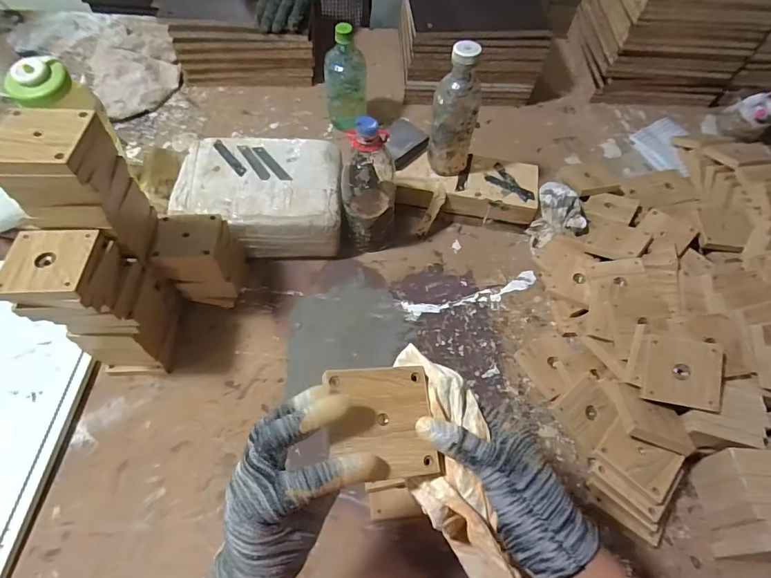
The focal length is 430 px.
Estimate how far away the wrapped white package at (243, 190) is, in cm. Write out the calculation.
Endpoints: (168, 203), (342, 203)
Physical size: about 30.0 cm
Apparent size = 342 - 168 = 174 px
Distance from the camera = focal length * physical size / apparent size = 430 * 30.0 / 174 = 74.1 cm
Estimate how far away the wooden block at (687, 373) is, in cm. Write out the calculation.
Endpoints: (640, 373), (723, 373)
Physical size: about 10.4 cm
Apparent size = 723 - 640 = 83 px
Distance from the camera = focal length * physical size / apparent size = 430 * 10.4 / 83 = 53.9 cm
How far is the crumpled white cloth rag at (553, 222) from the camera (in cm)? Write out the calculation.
Endpoints: (525, 232), (582, 208)
Physical size: about 11.1 cm
Apparent size = sqrt((582 - 525)^2 + (232 - 208)^2) = 62 px
Distance from the camera = focal length * physical size / apparent size = 430 * 11.1 / 62 = 77.0 cm
